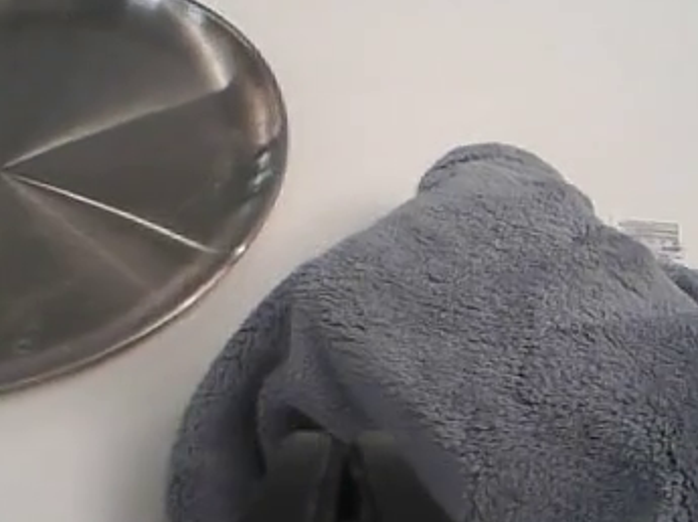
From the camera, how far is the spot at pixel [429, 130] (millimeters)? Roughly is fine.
478 millimetres
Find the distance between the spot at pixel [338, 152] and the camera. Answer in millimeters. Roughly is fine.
467 millimetres
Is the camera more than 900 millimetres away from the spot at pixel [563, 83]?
no
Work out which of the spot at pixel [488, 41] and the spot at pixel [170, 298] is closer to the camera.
the spot at pixel [170, 298]
